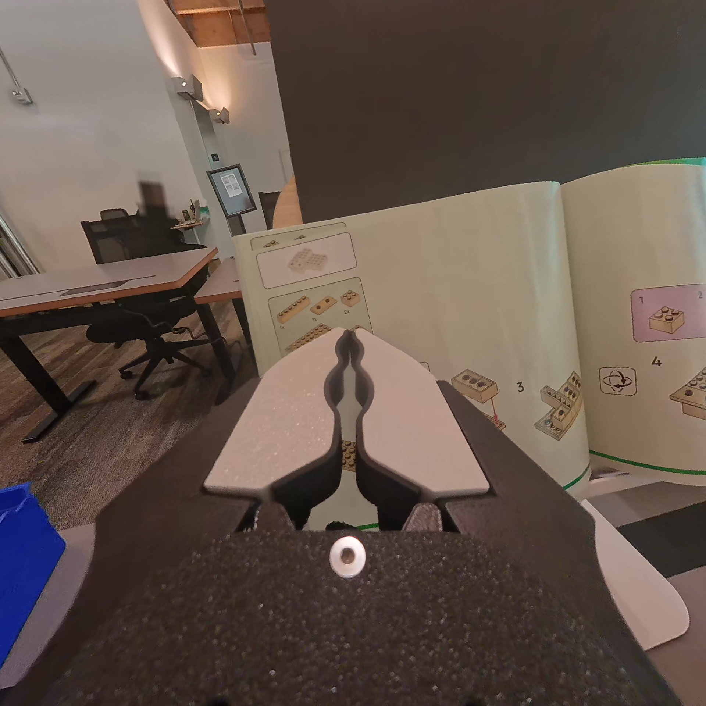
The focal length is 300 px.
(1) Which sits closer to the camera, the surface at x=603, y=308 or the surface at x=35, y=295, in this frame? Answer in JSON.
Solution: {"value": "surface at x=603, y=308"}
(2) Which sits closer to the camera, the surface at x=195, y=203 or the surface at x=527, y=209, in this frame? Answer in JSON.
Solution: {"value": "surface at x=527, y=209"}
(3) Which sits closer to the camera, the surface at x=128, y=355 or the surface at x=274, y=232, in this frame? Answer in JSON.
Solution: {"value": "surface at x=274, y=232"}
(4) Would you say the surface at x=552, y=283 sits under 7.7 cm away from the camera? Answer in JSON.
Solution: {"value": false}
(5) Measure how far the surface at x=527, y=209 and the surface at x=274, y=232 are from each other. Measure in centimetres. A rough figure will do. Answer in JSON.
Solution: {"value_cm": 14}
